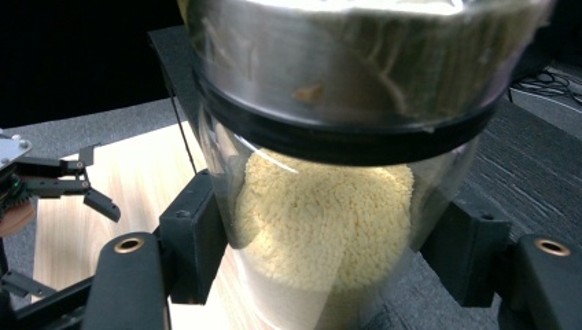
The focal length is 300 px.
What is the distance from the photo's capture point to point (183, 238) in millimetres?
71

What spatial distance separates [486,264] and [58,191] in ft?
1.059

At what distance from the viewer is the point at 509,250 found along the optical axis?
0.072m

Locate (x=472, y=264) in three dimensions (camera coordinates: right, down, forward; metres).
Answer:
(0.045, 0.025, 0.073)

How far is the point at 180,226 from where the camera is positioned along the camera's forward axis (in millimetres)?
71

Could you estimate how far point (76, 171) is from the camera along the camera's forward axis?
28.1 cm

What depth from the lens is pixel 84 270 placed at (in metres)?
0.343

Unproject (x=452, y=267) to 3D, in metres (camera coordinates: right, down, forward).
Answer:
(0.043, 0.027, 0.079)

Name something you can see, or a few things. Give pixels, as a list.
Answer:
- jar (323, 206)

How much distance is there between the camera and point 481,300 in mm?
75

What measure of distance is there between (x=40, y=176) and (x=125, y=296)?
11.23 inches

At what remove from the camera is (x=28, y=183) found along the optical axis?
0.253 meters

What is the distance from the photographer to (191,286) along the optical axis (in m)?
0.074
